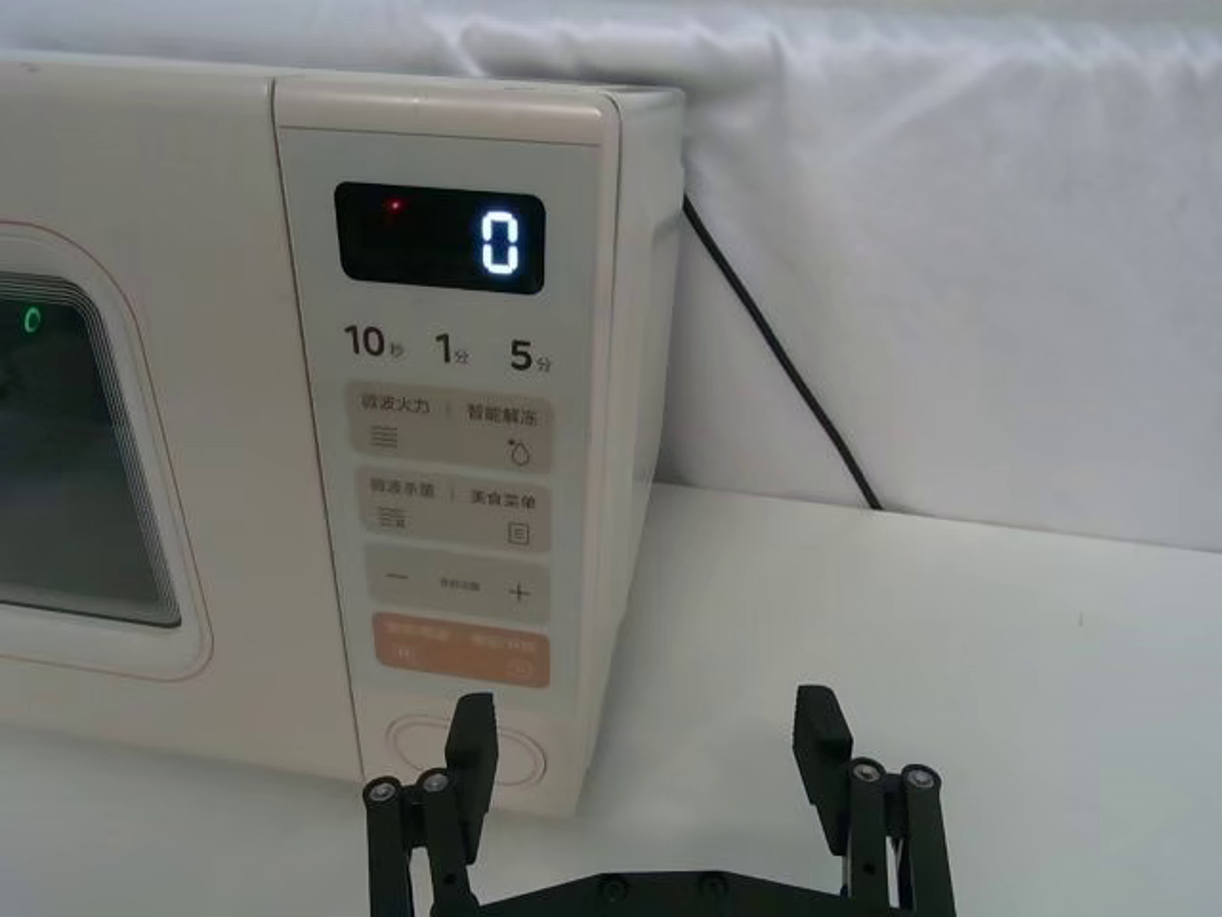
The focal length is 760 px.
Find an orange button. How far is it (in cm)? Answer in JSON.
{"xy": [422, 644], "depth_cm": 24.4}
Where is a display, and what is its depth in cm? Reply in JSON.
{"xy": [426, 237], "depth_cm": 18.4}
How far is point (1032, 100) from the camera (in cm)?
38.7
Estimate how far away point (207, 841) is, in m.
0.275
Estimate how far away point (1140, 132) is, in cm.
38.2
